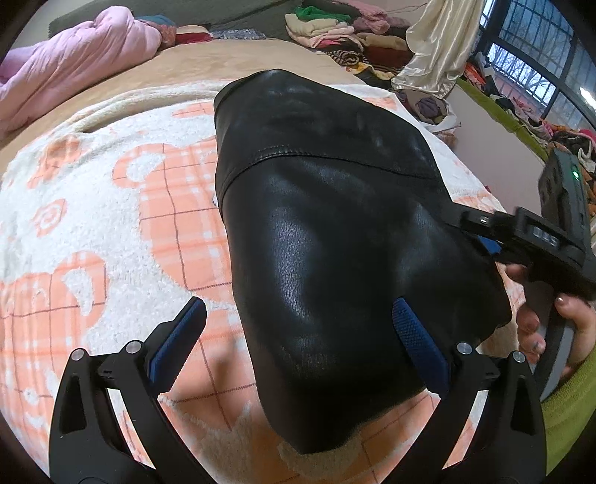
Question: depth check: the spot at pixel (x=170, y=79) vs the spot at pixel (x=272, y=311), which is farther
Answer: The spot at pixel (x=170, y=79)

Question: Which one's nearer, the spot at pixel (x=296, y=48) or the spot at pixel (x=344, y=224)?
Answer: The spot at pixel (x=344, y=224)

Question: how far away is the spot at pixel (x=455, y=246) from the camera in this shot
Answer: 0.130 meters

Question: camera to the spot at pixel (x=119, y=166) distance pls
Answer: 0.215 meters

